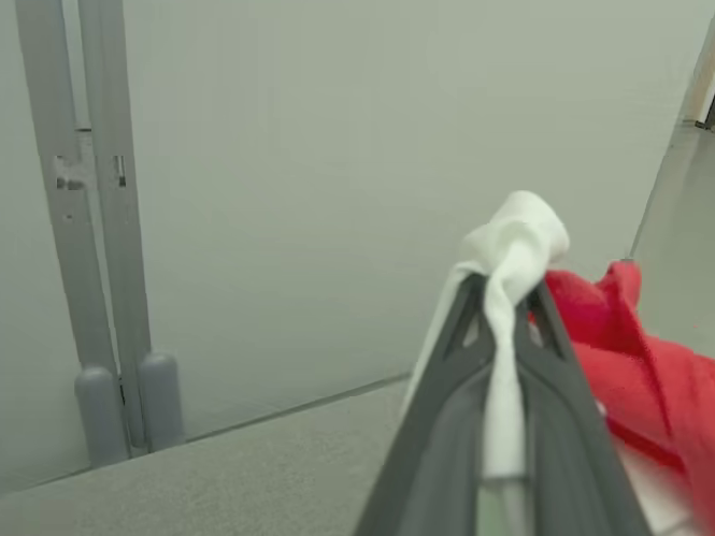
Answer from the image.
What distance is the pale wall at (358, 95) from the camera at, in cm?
The estimated depth of the pale wall at (358, 95) from the camera is 66.6 centimeters.
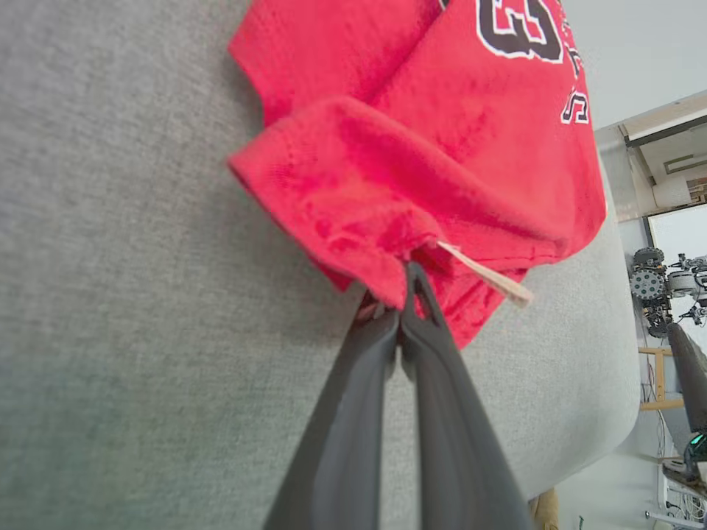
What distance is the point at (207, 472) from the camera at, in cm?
The estimated depth of the point at (207, 472) from the camera is 10.1 centimeters.
